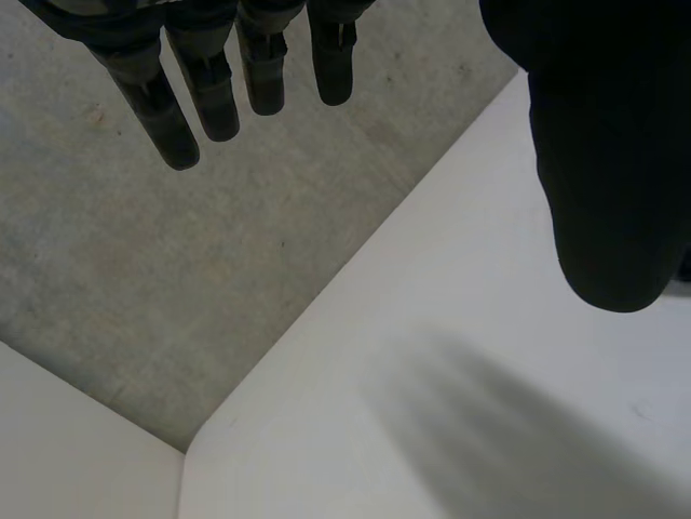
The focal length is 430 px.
| depth reading for the surface at column 43, row 158 | 560 mm. |
| farther target (the surface at column 410, row 414, the surface at column 267, row 123) | The surface at column 267, row 123. |
| the surface at column 76, row 182 camera depth | 576 mm. |
| distance the surface at column 175, row 236 to the surface at column 202, row 180 | 92 mm. |
| the surface at column 43, row 158–the surface at column 267, row 123 distance | 303 mm. |
